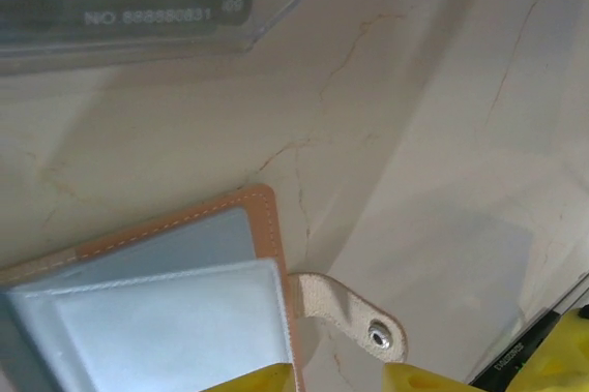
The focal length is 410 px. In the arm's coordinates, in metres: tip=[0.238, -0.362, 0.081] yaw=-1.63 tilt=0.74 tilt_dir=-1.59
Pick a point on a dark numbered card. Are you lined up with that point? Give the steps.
Dark numbered card: pixel (124, 10)
Going straight down, the gripper lands at: (225, 293)
Offset right in the picture ≈ -0.015 m
Offset up in the picture ≈ 0.079 m
Picture right, in the arm's axes = (cos(yaw), sin(yaw)) = (cos(-1.63), sin(-1.63)) = (-0.059, -0.998)
Picture up, in the arm's axes = (-sin(yaw), cos(yaw)) = (0.998, -0.059)
Move = offset right × picture right + offset up × picture up = -0.015 × (-0.059, -0.998) + 0.079 × (0.998, -0.059) = (0.080, 0.010) m
New position = tip + move = (0.238, -0.362) + (0.080, 0.010) = (0.318, -0.352) m
Distance to move = √(0.080² + 0.010²) = 0.081 m
Lined up (within 0.02 m)? 0.081 ≥ 0.02, so no
